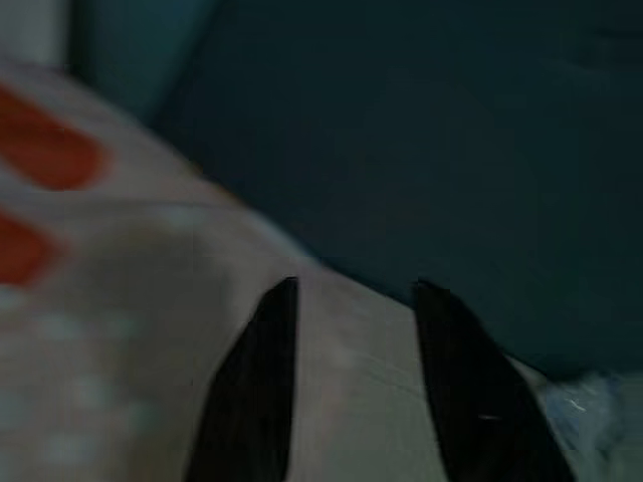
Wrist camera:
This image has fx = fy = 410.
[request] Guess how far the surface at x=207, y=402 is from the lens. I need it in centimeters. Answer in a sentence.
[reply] The surface at x=207, y=402 has a depth from the camera of 7.5 cm.
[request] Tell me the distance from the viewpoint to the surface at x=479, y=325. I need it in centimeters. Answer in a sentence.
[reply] The camera sees the surface at x=479, y=325 at a depth of 9.0 cm.
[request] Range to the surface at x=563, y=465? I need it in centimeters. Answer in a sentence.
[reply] The surface at x=563, y=465 is at a depth of 6.6 cm.
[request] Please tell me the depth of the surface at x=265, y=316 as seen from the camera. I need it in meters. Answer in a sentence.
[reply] The camera is separated from the surface at x=265, y=316 by 0.090 m.
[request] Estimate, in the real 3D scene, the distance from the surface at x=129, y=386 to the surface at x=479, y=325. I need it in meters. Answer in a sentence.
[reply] Measured point to point, the surface at x=129, y=386 and the surface at x=479, y=325 are 0.122 m apart.
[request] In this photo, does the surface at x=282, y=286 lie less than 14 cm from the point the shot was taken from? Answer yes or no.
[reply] Yes.
